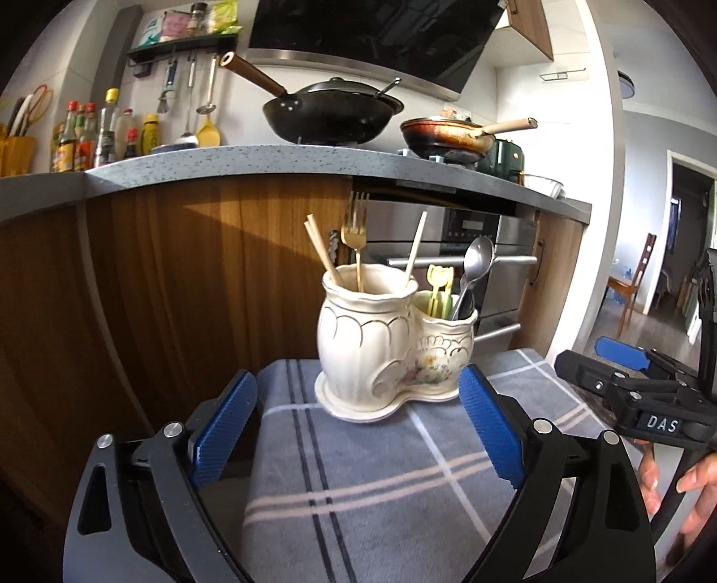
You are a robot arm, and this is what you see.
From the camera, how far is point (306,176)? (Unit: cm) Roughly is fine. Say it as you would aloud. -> forty centimetres
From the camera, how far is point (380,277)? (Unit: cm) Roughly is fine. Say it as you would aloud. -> twenty-eight centimetres
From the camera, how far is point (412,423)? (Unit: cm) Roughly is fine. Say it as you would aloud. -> twenty-eight centimetres
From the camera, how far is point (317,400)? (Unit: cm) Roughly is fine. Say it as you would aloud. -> twenty-eight centimetres
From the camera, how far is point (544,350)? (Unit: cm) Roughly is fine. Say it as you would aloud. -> one hundred four centimetres
